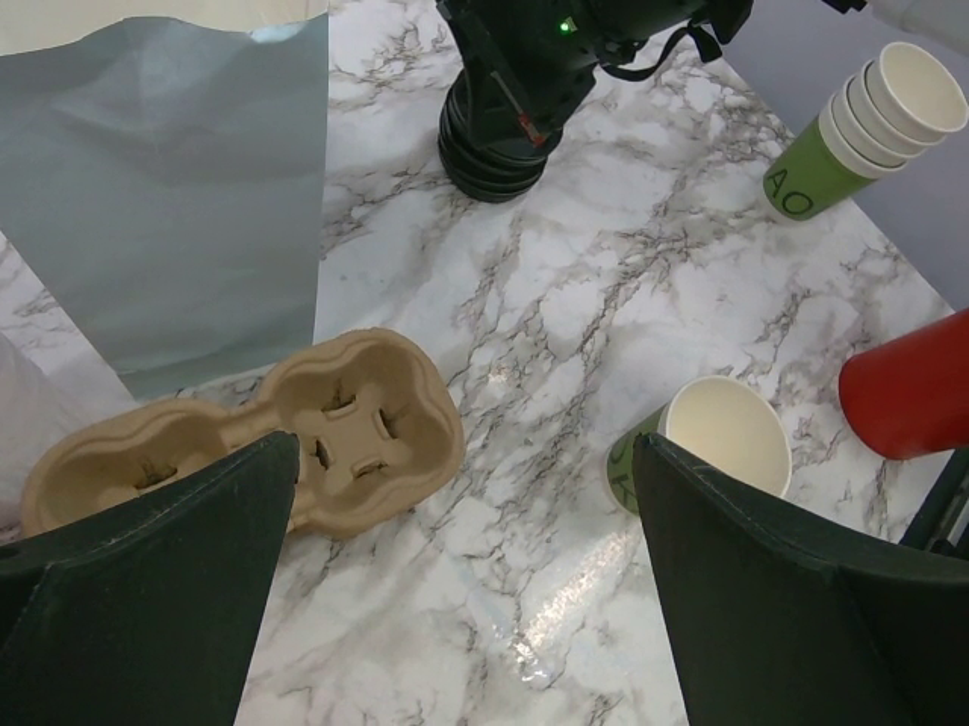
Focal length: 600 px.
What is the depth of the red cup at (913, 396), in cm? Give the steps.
Actual size ~ 10.0 cm
Edges: (900, 339), (926, 453)
Size in pixels = sqrt((926 - 900)**2 + (453 - 339)**2) = 117 px
Depth = focal length * actual size / size in pixels = 600 * 10.0 / 117 = 51.3 cm
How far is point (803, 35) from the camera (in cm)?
64.0
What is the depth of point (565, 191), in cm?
52.8
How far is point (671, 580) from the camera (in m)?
0.119
